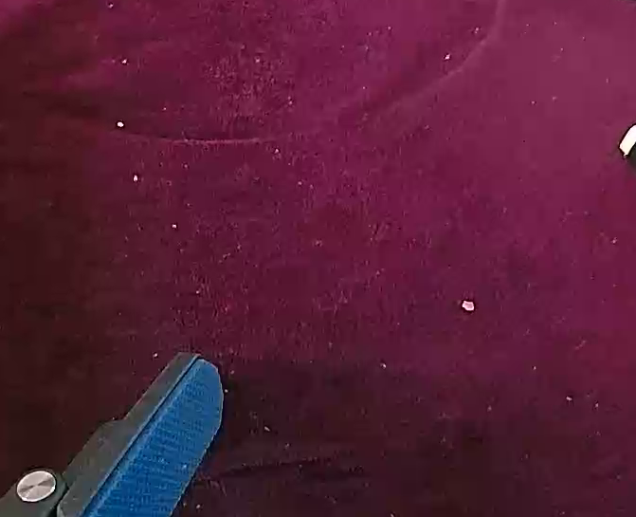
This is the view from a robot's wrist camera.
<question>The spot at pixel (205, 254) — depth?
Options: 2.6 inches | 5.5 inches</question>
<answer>5.5 inches</answer>
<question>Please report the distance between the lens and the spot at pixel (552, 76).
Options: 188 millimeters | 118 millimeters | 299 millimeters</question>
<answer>188 millimeters</answer>
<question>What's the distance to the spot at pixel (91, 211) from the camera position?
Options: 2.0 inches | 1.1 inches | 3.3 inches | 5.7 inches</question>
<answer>5.7 inches</answer>
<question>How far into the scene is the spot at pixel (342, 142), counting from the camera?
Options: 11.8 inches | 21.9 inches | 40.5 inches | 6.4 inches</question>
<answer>6.4 inches</answer>
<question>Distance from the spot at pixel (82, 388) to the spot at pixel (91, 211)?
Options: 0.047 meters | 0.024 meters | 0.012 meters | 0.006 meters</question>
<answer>0.047 meters</answer>
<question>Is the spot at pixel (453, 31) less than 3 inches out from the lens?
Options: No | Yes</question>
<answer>No</answer>
